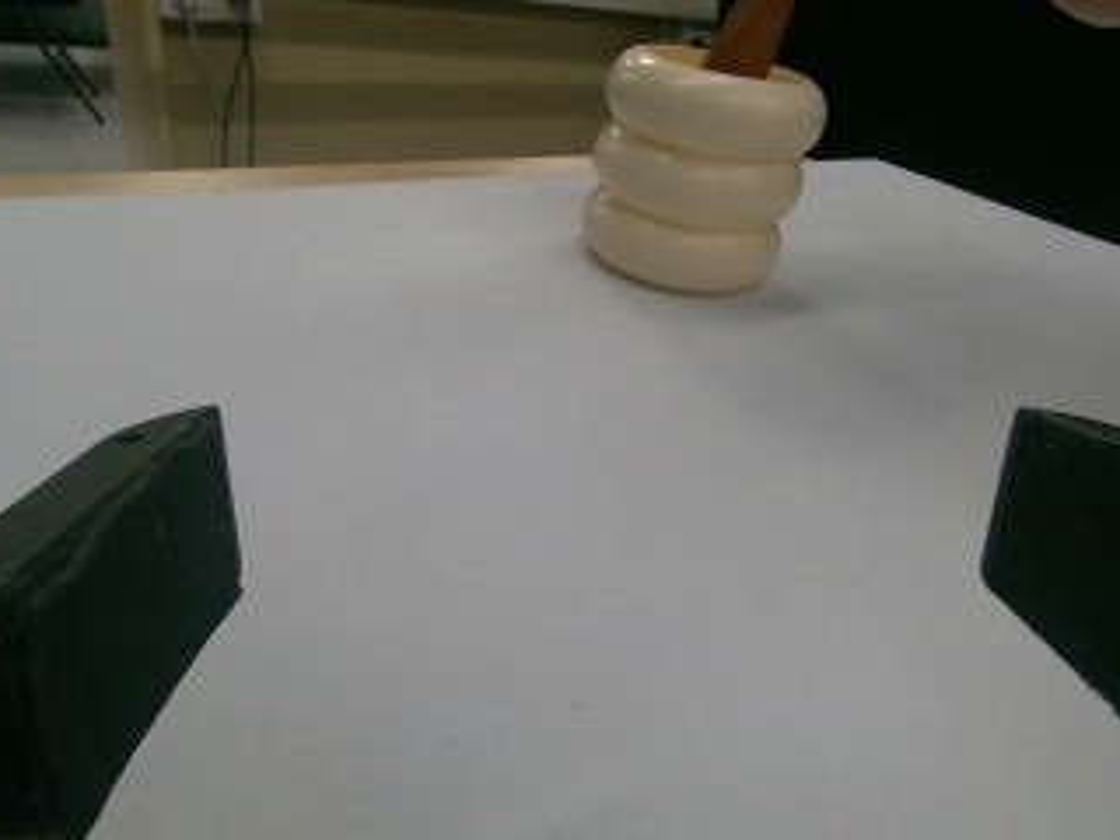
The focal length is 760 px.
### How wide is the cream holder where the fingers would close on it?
3.8 inches.

